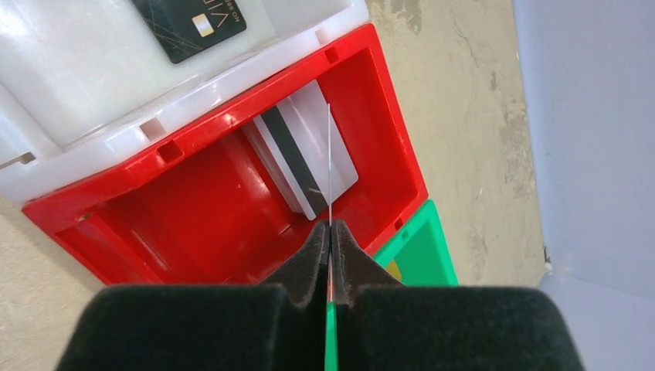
Report the point-to-point distance between the red bin near (193, 209) and the matte black card near (189, 23). (in inches) Just the number.
4.3

What is the depth value of point (586, 62)? (in inches) Just the number.
16.5

How much further from the camera does the silvery grey card near (309, 154) appear to be than the matte black card near (189, 23)? (in inches) Just the number.
1.5

Is point (388, 205) in excess of 20 in from the lens?
no

Please determine whether the green bin near (421, 247) is closer to the camera than the red bin near (193, 209).
no

the depth at point (63, 230)? (in inches) Just the number.
5.7

How much distance separates the camera from point (208, 28)? (in inches) Just the number.
7.8

Between point (174, 120) and point (125, 204), how much farther out is the latter? (in inches) Just the number.
2.4

